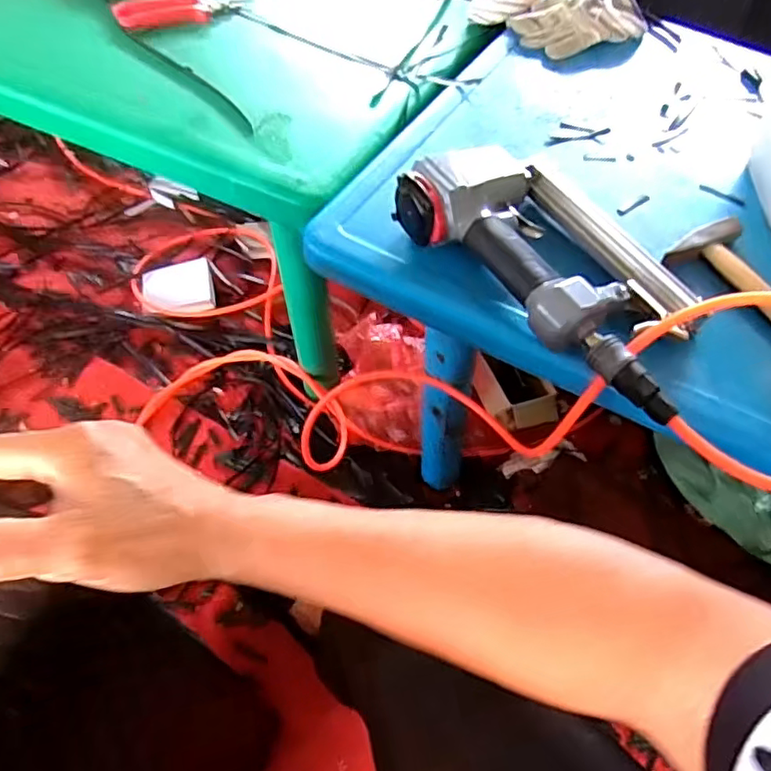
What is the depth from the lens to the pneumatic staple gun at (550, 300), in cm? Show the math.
Opposite edges: (395, 187), (675, 410)
True span across the line of sight ≈ 29.1 cm
Span in the image = √((675 - 395)² + (410 - 187)²) = 358 px
Focal length ≈ 610 px
Depth = focal length · true span / span in the image = 610 · 29.1 / 358 = 49.6 cm
